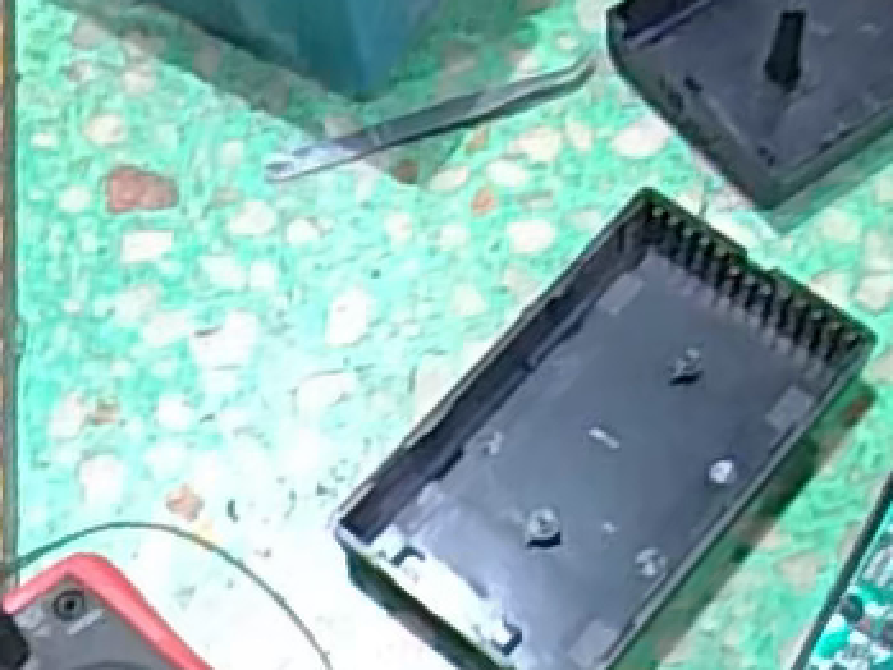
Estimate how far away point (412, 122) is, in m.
0.55
